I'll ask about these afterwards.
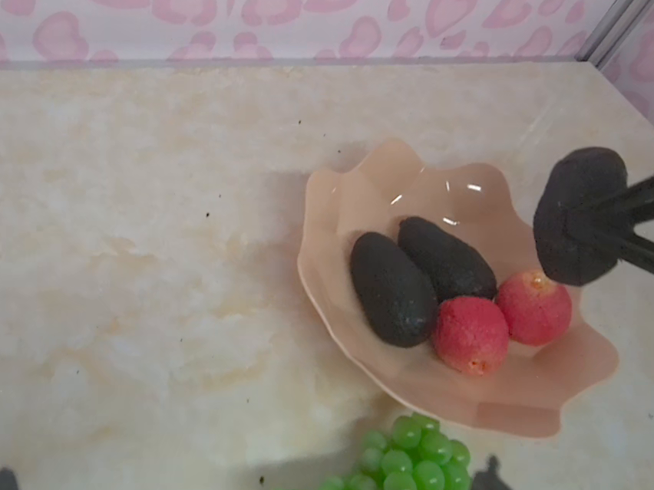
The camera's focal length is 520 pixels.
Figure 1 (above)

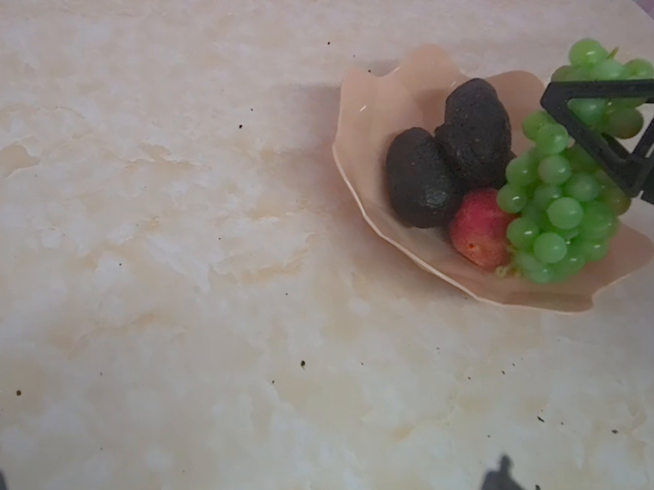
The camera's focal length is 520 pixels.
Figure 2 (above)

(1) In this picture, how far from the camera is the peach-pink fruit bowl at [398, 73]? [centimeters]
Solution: That's 47.2 cm.
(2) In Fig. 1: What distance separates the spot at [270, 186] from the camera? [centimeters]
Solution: That's 50.3 cm.
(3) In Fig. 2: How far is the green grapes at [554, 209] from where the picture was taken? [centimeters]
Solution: The green grapes at [554, 209] sits about 36.2 cm away.
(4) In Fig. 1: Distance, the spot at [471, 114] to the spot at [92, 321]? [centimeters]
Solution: My estimate is 51.0 cm.
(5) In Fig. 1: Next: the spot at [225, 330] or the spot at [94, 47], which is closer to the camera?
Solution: The spot at [225, 330] is in front.
